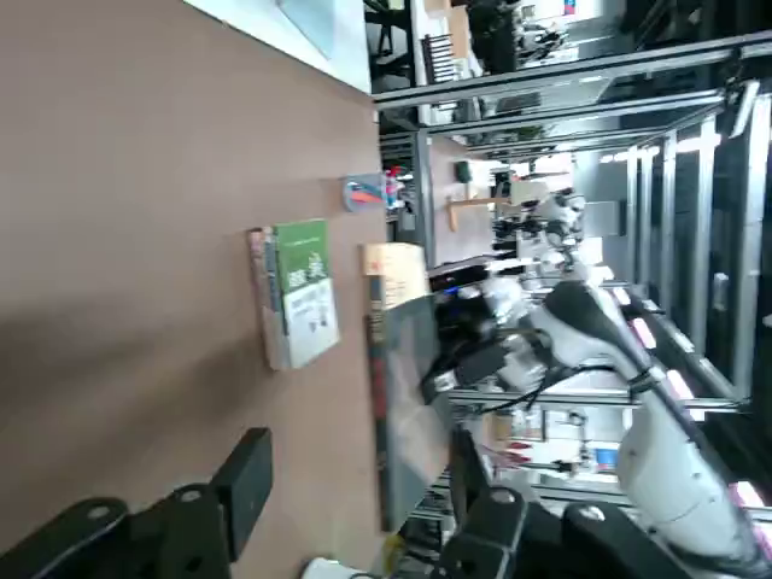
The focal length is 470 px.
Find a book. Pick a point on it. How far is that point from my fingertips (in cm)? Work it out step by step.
Where the fingertips would meet: at (363, 448), depth ≈ 15.6 cm
Book: at (291, 259), depth ≈ 76.3 cm
Forward = object depth - fingertip depth = 76.3 - 15.6 = 60.7 cm
Right of the fingertips ≈ -14.9 cm
Down from the fingertips ≈ -11.0 cm
Straight-line distance = √(forward² + right² + down²) = √(60.7² + (-14.9)² + (-11.0)²) = 63.5 cm
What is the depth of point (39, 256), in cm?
41.9
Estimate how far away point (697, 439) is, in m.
0.513
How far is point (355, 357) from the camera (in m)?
1.126
